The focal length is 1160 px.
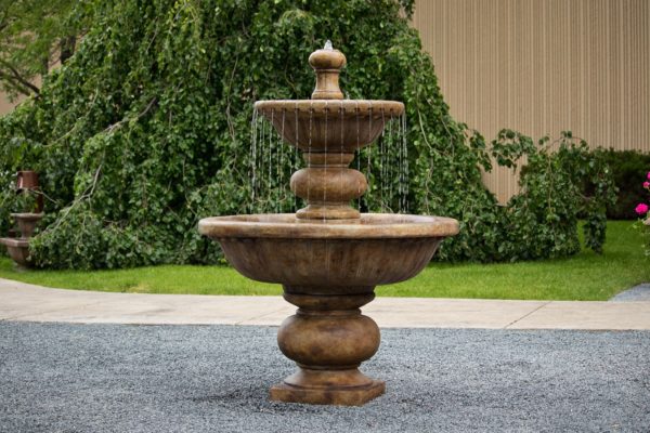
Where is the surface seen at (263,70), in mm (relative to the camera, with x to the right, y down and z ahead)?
(-688, -1637, 13055)

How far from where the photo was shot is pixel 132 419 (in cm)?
572

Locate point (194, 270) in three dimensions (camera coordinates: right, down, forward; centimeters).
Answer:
(-142, 58, 1260)

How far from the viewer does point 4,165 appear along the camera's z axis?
14.2 metres

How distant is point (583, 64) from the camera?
19.6 meters

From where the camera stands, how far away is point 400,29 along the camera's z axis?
44.4 ft

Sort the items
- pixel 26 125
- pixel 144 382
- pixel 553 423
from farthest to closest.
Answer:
pixel 26 125
pixel 144 382
pixel 553 423

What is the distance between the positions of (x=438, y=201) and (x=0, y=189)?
5556 mm

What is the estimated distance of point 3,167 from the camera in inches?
562

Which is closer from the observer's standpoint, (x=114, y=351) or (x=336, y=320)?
(x=336, y=320)

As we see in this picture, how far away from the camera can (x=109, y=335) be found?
28.0ft

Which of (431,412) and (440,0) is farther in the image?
(440,0)

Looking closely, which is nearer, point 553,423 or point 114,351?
point 553,423

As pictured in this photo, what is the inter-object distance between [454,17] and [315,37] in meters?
7.24

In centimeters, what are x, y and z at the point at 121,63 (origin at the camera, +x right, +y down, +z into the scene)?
(-240, -181, 1374)

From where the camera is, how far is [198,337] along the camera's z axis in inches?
330

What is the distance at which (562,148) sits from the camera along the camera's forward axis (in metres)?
13.2

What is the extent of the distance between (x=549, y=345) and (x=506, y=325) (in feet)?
2.86

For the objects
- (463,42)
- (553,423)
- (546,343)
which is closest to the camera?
(553,423)

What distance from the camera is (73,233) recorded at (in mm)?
12750

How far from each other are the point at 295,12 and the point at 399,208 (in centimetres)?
250

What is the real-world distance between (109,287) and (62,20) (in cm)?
842

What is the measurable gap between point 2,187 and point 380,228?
9.72 m
